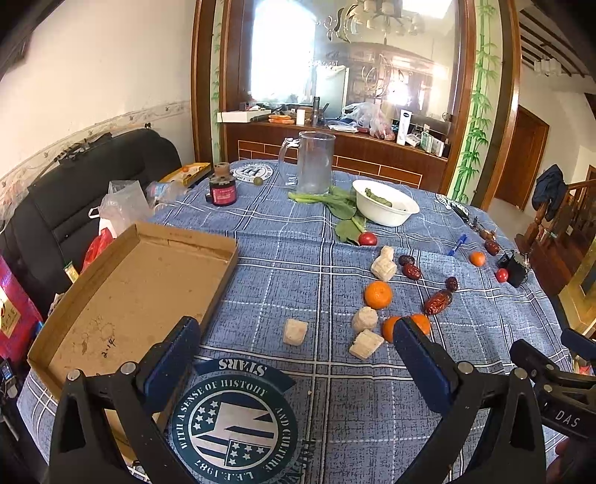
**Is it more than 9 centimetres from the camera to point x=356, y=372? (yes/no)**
Yes

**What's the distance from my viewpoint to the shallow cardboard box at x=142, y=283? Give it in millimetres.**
About 269 millimetres

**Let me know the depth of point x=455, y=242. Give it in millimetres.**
About 425 millimetres

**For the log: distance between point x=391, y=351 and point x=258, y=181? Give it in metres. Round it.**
About 0.48 metres

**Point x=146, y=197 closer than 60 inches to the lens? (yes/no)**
Yes

